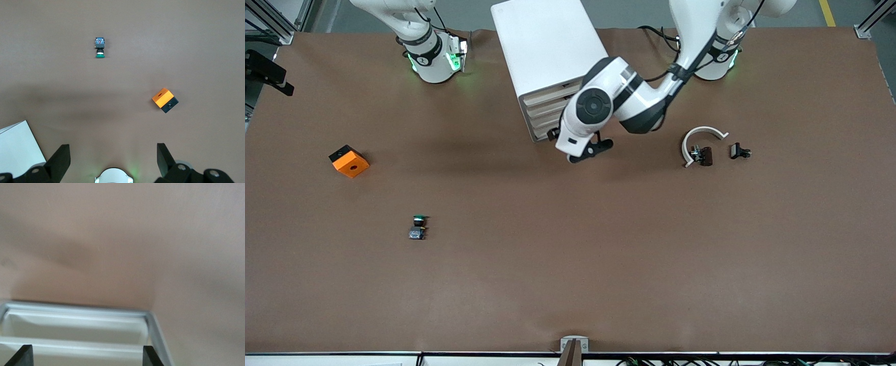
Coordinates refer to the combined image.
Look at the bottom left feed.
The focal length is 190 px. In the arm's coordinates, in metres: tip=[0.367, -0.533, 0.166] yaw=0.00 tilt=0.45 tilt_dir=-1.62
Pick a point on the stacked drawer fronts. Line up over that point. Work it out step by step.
Stacked drawer fronts: at (73, 348)
Where the gripper would land: (95, 269)
Offset right in the image: about -0.031 m
Offset up in the image: about -0.087 m
Image right, in the arm's axes = (cos(yaw), sin(yaw)) = (cos(0.00), sin(0.00)) = (1.000, 0.000)
Image up, in the arm's axes = (-sin(yaw), cos(yaw)) = (0.000, 1.000)
Move = offset right * image right + offset up * image up = -0.031 * (1.000, 0.000) + (-0.087) * (0.000, 1.000) = (-0.031, -0.087) m
Target = tip + move = (0.367, -0.533) + (-0.031, -0.087) = (0.336, -0.620) m
Length of the move = sqrt((-0.031)^2 + (-0.087)^2) = 0.092 m
Lined up before moving (within 0.02 m)? 0.092 >= 0.02, so no
